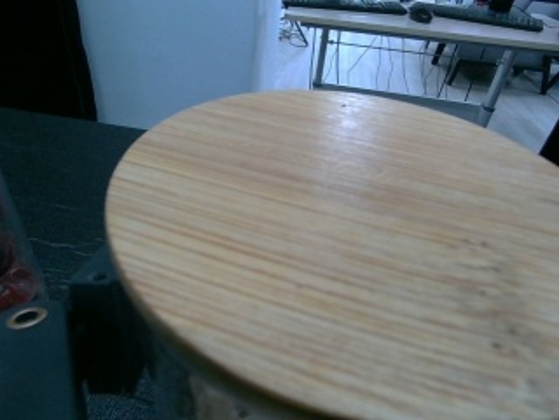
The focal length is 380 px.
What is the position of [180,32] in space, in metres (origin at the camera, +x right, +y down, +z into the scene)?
(-0.375, -0.674, 1.433)

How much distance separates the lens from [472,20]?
128.1cm

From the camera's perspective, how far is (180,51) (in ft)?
4.84

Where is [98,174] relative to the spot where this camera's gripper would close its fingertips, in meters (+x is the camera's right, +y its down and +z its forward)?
(-0.272, -0.059, 0.438)

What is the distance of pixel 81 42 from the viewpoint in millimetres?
1432

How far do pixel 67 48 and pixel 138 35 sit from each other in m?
0.26

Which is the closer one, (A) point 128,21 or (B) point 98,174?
(B) point 98,174

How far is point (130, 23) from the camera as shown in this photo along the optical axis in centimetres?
141.7

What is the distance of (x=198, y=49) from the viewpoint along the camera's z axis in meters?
1.47

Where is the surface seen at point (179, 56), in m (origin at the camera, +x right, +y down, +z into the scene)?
(-0.396, -0.602, 1.485)

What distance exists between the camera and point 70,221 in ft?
1.49

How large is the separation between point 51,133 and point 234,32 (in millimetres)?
991

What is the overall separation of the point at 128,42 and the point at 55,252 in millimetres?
1304

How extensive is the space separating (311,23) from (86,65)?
93.2cm

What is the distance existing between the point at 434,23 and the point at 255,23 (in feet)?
2.05

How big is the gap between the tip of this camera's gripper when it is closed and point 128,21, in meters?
1.59

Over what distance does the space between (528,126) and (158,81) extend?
2318 mm

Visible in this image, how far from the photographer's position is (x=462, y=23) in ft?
4.12

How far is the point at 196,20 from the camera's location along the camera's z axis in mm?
1408

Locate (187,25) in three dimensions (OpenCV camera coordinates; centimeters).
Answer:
(-34.5, -69.4, 141.9)

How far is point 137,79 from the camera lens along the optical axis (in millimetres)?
1535
